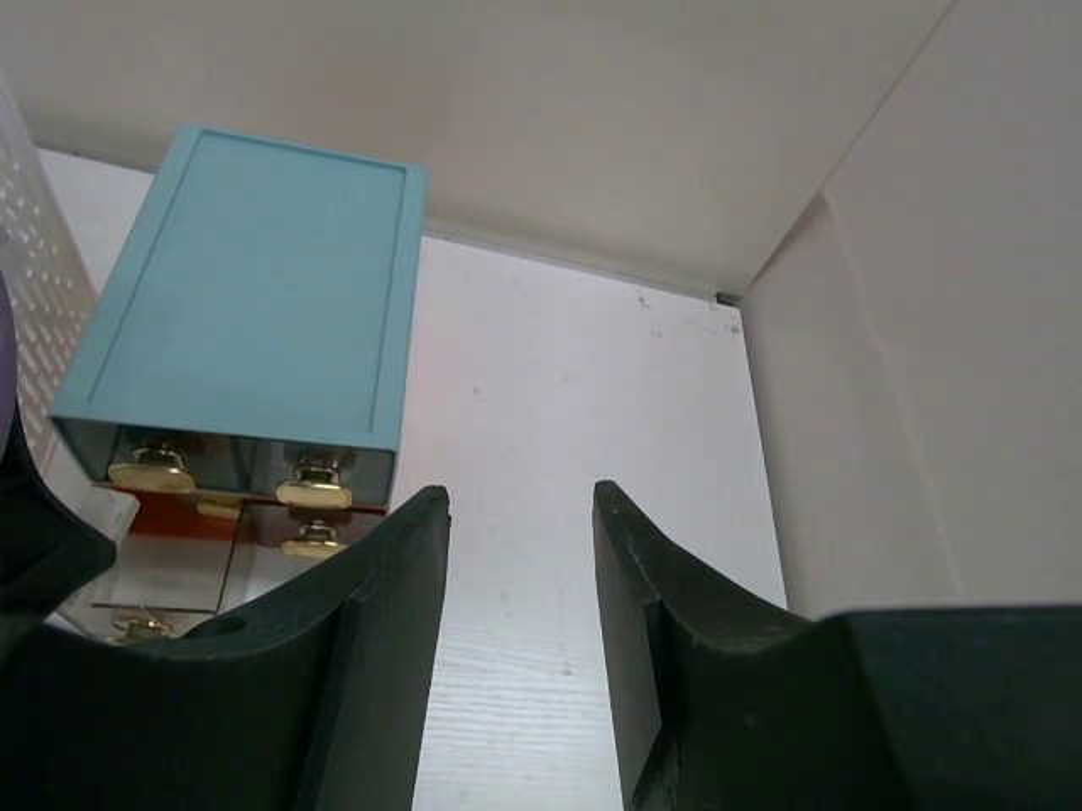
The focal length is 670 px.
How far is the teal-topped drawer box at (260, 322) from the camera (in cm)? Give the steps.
Actual span ≈ 15.9 cm
Edge pixels: (102, 296), (407, 347)
Span in the image = √((407 - 102)² + (347 - 296)²) = 309 px
Depth = focal length · actual span / span in the image = 670 · 15.9 / 309 = 34.5 cm
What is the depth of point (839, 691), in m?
0.033
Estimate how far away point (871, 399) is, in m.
0.493
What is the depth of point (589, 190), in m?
0.622
